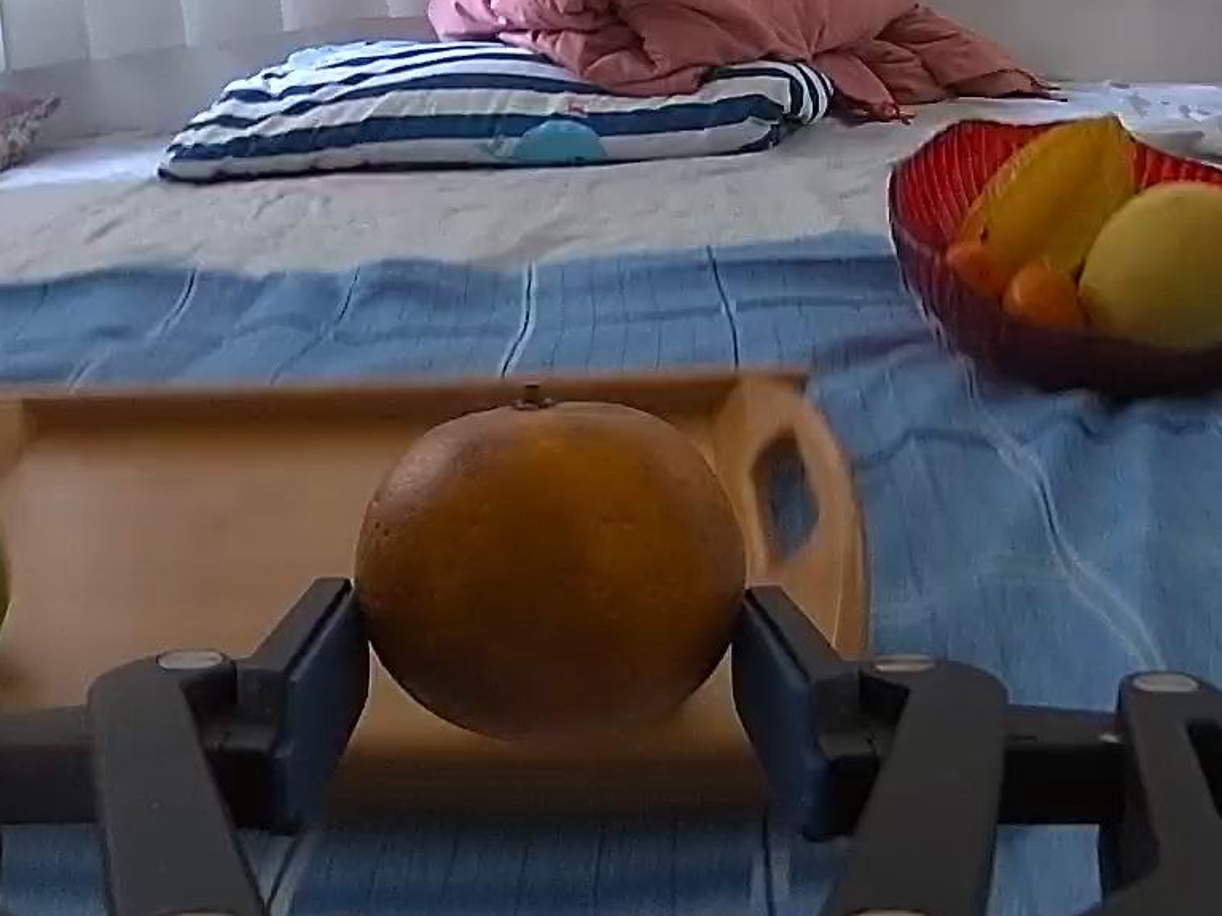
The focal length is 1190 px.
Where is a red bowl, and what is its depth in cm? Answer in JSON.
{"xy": [932, 244], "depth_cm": 56.6}
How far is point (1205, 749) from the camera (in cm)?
7.7
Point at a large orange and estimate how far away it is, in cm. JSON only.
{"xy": [550, 571], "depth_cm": 12.3}
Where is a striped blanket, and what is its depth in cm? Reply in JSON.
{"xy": [502, 117], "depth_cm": 117.2}
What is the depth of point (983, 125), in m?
0.619
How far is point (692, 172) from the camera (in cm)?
106.7
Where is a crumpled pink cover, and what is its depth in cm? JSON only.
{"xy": [693, 5], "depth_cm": 117.5}
